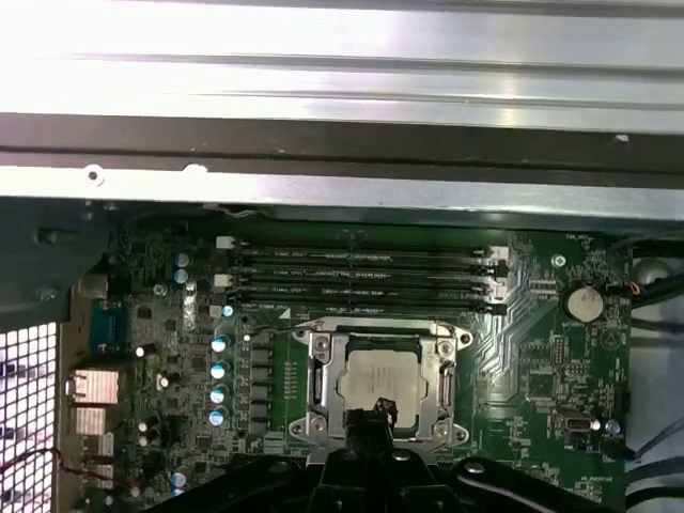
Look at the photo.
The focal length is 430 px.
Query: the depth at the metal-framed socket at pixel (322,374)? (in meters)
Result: around 0.238 meters
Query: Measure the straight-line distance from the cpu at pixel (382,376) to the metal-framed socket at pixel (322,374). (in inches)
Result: around 1.3 inches
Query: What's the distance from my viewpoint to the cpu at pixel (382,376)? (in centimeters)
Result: around 23.6 centimeters
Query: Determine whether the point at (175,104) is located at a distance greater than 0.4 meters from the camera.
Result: nope
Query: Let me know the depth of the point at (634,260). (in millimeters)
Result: around 261 millimeters
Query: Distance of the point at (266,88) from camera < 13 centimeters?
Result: nope
